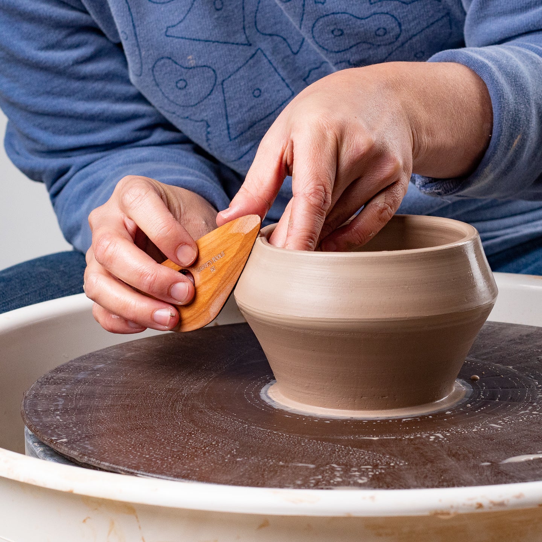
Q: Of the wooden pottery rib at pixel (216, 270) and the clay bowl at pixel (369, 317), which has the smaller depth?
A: the clay bowl
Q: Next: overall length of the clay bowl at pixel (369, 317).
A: ~4.8 in
